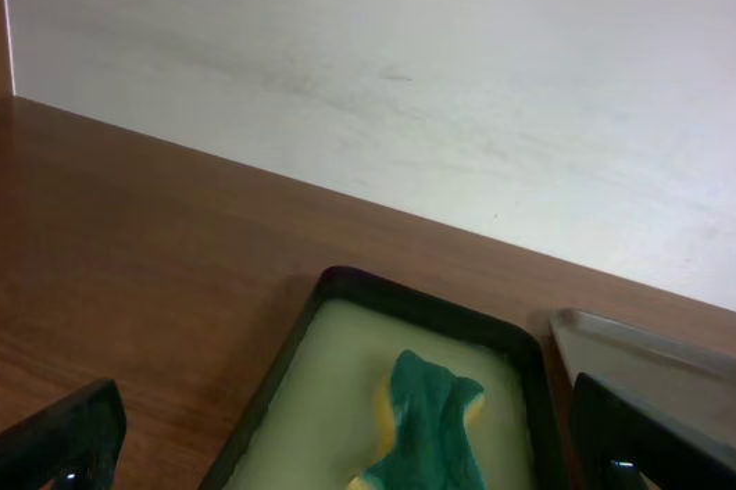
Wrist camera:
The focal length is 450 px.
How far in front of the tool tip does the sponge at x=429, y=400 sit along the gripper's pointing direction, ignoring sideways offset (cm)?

14.9 cm

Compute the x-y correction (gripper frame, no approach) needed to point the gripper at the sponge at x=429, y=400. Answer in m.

0.052 m right, 0.152 m down

